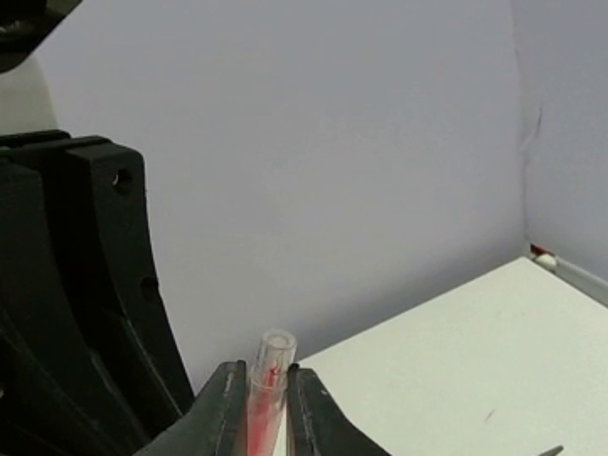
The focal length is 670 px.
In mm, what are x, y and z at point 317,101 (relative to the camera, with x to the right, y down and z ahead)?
(13, -126, 683)

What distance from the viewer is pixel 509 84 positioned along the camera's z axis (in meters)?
0.77

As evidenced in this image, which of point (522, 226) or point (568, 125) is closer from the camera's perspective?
point (568, 125)

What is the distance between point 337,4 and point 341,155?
150 millimetres

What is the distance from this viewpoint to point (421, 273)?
0.82 metres

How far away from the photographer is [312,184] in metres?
0.72

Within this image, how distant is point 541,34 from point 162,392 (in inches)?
25.19

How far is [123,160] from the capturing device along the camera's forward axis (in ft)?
0.62

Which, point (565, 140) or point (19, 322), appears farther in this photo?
point (565, 140)

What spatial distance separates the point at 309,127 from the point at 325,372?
26.8 centimetres

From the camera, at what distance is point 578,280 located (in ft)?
2.57

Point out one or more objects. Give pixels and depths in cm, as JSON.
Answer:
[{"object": "smoothly lit wall", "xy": [373, 91], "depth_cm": 70.3}]

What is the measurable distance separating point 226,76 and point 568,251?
459 mm

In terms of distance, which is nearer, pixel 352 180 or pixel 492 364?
pixel 492 364

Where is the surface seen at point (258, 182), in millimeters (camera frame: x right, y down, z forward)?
(-48, -46, 690)

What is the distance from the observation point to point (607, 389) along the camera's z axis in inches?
24.51

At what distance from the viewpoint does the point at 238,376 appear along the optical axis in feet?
0.44

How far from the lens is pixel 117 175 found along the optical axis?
18.7cm
